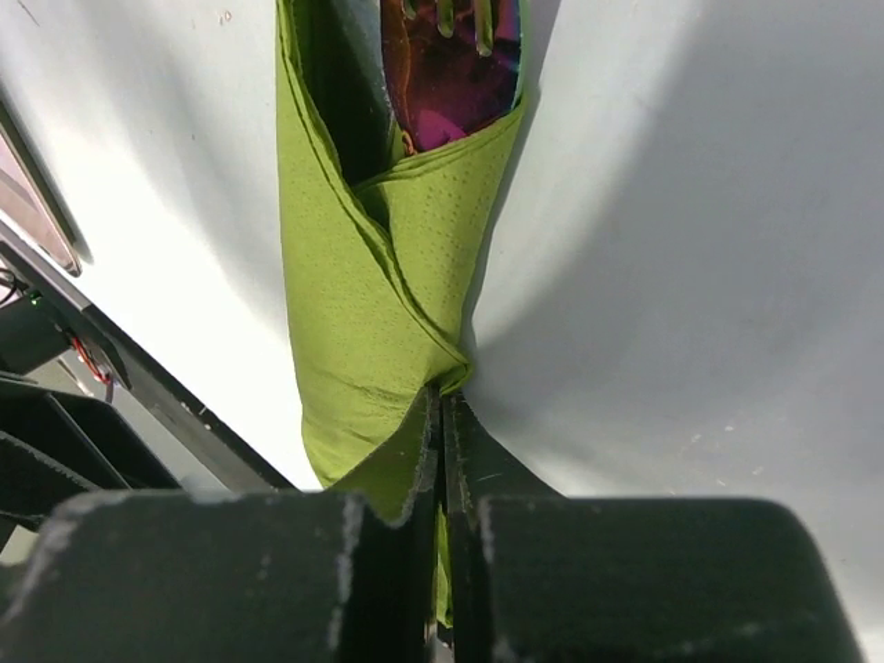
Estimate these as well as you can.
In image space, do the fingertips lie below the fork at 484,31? Yes.
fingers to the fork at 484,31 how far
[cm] About 9.5 cm straight-line.
